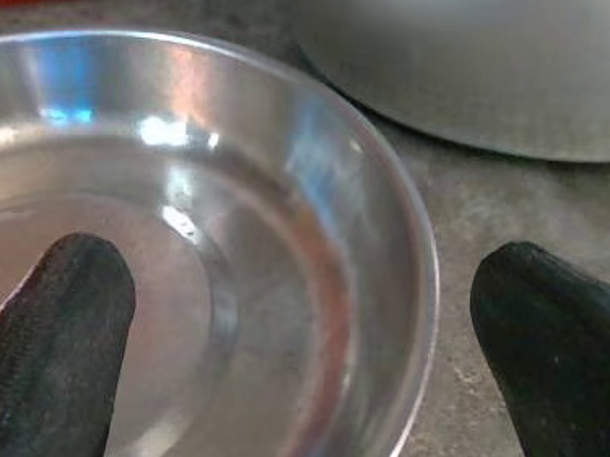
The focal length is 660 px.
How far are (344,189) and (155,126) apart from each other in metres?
0.07

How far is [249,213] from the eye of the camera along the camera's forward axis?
0.19 metres

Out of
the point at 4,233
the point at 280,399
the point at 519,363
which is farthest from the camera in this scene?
the point at 4,233

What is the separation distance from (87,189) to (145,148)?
2.2cm

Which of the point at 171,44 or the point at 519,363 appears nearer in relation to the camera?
the point at 519,363

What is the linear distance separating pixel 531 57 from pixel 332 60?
0.06 m

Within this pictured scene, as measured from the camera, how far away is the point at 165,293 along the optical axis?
17.4 cm

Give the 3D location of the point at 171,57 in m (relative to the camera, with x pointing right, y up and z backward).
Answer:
(-0.041, 0.053, -0.199)

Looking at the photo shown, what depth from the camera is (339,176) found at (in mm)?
182

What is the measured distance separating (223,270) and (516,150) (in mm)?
95

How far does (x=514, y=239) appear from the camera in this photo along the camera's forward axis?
20.1 cm

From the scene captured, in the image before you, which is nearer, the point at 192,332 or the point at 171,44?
the point at 192,332

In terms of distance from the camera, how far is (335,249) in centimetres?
17.7

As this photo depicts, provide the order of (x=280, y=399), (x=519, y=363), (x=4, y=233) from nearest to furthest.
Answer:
1. (x=519, y=363)
2. (x=280, y=399)
3. (x=4, y=233)

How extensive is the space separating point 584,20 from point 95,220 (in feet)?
0.46

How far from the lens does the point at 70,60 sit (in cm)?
19.9

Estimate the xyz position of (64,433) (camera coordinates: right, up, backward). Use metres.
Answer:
(-0.025, -0.021, -0.066)

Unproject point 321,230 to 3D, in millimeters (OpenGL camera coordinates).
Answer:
(4, 0, -182)

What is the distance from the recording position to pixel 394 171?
16.9cm

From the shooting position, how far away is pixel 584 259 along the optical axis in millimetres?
196

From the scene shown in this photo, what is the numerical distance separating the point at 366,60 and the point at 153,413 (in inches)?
4.51

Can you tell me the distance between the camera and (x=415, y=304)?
0.14m
